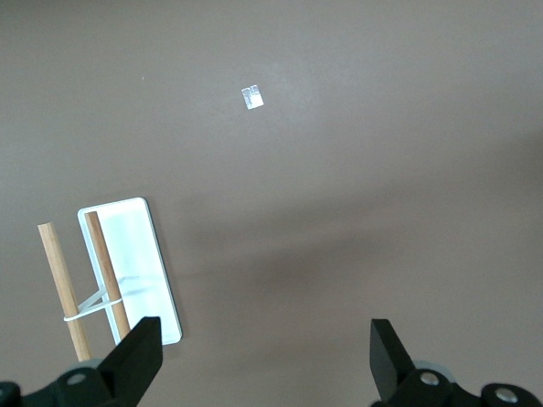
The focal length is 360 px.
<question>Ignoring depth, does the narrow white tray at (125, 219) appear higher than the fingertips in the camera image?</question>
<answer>yep</answer>
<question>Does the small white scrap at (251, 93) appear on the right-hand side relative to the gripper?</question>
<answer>nope</answer>
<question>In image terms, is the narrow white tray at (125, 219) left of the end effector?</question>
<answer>yep</answer>
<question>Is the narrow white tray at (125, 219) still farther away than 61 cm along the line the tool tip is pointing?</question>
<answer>nope</answer>
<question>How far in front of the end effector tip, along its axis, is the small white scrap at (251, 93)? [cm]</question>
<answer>36.2 cm</answer>
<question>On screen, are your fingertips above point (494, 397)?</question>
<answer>yep</answer>
